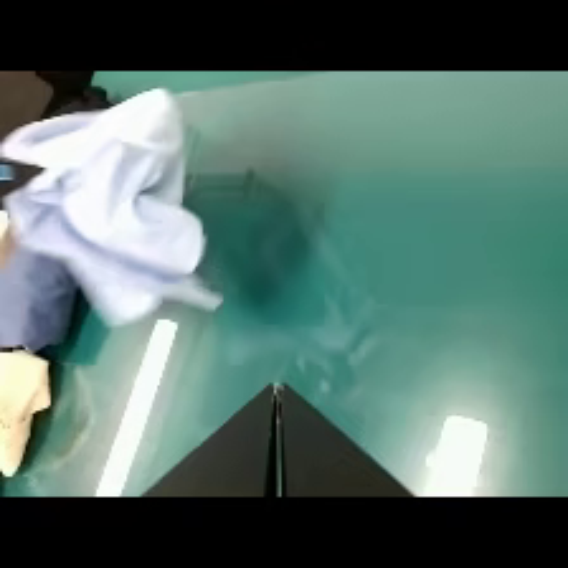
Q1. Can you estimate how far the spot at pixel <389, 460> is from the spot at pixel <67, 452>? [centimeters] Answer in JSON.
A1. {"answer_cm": 45}

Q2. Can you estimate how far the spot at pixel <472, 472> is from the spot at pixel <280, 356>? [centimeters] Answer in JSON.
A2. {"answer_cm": 22}

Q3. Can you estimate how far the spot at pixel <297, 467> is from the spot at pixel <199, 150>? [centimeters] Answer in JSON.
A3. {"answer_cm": 70}

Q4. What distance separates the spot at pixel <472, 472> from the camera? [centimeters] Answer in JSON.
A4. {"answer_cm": 45}

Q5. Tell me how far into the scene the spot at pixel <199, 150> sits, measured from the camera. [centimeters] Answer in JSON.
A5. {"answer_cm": 77}

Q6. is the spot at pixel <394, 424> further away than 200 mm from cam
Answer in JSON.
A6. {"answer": true}

